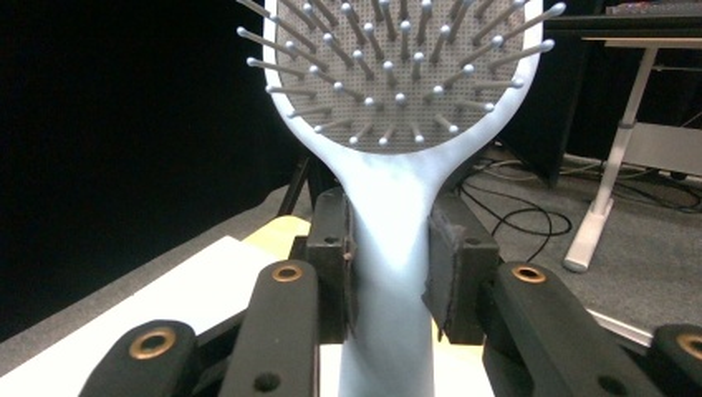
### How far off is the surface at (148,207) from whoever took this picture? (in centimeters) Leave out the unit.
107.7

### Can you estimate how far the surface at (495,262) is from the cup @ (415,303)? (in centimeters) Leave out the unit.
Cup not found

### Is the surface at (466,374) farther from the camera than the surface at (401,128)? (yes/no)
Yes

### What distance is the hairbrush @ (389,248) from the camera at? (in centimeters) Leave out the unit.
8.7

